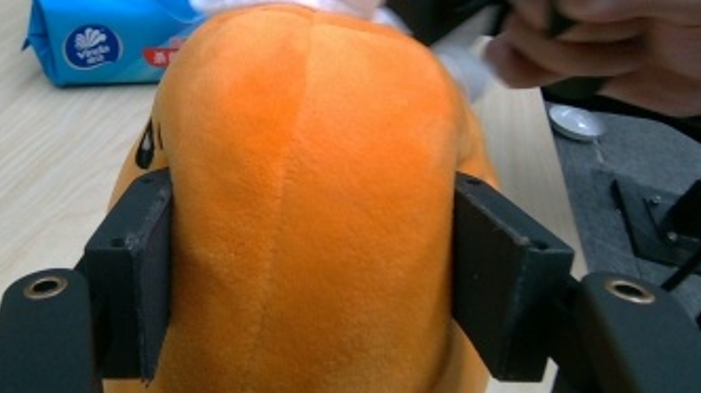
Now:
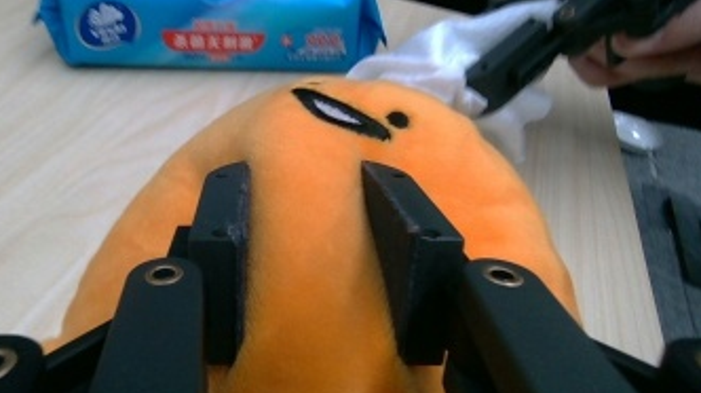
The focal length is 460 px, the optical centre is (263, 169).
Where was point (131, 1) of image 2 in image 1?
[114, 24]
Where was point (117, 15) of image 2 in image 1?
[100, 38]
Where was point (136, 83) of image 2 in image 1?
[121, 98]
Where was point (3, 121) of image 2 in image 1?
[2, 139]
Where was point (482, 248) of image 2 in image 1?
hidden
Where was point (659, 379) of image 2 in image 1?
on the gripper
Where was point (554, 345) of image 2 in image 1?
on the gripper
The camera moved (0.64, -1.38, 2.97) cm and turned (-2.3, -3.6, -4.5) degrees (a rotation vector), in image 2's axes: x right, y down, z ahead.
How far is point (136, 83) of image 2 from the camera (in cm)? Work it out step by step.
Match in image 1: (121, 98)
Lens distortion: small
Corrected for the turn = (121, 98) rotated by (2.3, 3.6, 4.5) degrees = (158, 71)
Disparity in x = 158 - 136 = 22 px
Pixels from centre = 158 - 263 = -105 px
Depth = (focal length · move right - pixels from centre · move ahead) / disparity = (460 · 0.64 - (-105) · 2.97) / 22 = (294.4 - (-311.85)) / 22 = 606.25 / 22 = 27.6 cm
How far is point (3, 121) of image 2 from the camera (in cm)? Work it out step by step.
Match in image 1: (2, 139)
Lens distortion: small
Corrected for the turn = (2, 139) rotated by (2.3, 3.6, 4.5) degrees = (42, 103)
Disparity in x = 42 - 3 = 39 px
Pixels from centre = 42 - 263 = -221 px
Depth = (focal length · move right - pixels from centre · move ahead) / disparity = (460 · 0.64 - (-221) · 2.97) / 39 = (294.4 - (-656.37)) / 39 = 950.77 / 39 = 24.4 cm
